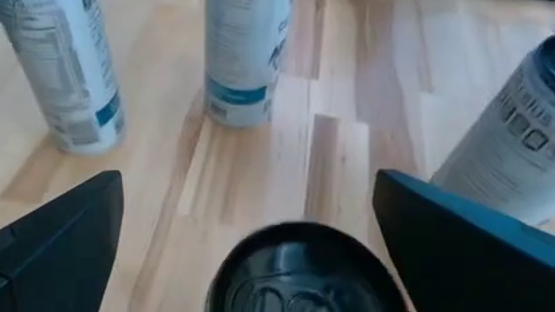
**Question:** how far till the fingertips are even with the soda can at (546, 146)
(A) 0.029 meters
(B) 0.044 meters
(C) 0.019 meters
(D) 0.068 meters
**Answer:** D

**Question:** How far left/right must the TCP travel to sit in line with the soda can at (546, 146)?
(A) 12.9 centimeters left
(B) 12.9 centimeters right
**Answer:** B

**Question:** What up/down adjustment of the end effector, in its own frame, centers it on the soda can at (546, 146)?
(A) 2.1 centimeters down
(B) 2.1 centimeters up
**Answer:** A

